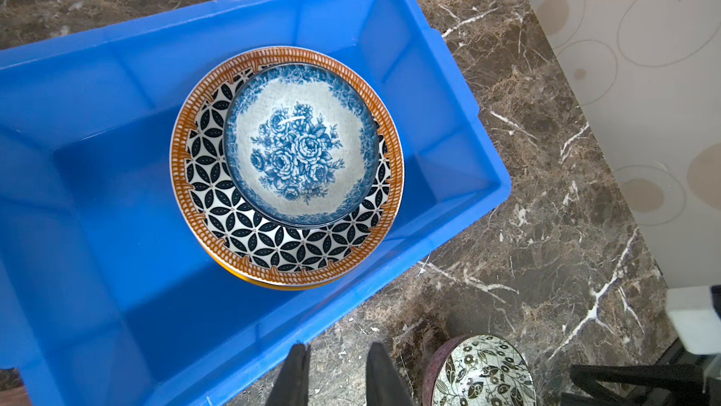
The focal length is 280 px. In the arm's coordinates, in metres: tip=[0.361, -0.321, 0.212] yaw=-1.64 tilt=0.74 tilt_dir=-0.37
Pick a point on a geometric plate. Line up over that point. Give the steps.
Geometric plate: pixel (288, 245)
Where the gripper would land: (284, 307)
Error right in the picture ≈ -0.001 m
Error up in the picture ≈ 0.051 m
Picture right, in the arm's axes = (cos(yaw), sin(yaw)) = (cos(-1.64), sin(-1.64)) = (-0.069, -0.998)
Picture up, in the arm's axes = (-sin(yaw), cos(yaw)) = (0.998, -0.069)
Move = error right * picture right + error up * picture up = -0.001 * (-0.069, -0.998) + 0.051 * (0.998, -0.069) = (0.051, -0.003) m
New position = tip + move = (0.361, -0.321) + (0.051, -0.003) = (0.412, -0.324) m
Length of the move = sqrt(0.051^2 + (-0.003)^2) = 0.051 m
Lined up before moving (within 0.02 m)? 0.051 >= 0.02, so no
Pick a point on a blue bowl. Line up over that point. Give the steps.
Blue bowl: pixel (299, 150)
Where the gripper would land: (284, 307)
Error right in the picture ≈ 0.005 m
Error up in the picture ≈ 0.129 m
Picture right, in the arm's axes = (cos(yaw), sin(yaw)) = (cos(-1.64), sin(-1.64)) = (-0.069, -0.998)
Picture up, in the arm's axes = (-sin(yaw), cos(yaw)) = (0.998, -0.069)
Move = error right * picture right + error up * picture up = 0.005 * (-0.069, -0.998) + 0.129 * (0.998, -0.069) = (0.128, -0.014) m
New position = tip + move = (0.361, -0.321) + (0.128, -0.014) = (0.489, -0.335) m
Length of the move = sqrt(0.128^2 + (-0.014)^2) = 0.129 m
Lined up before moving (within 0.02 m)? 0.129 >= 0.02, so no
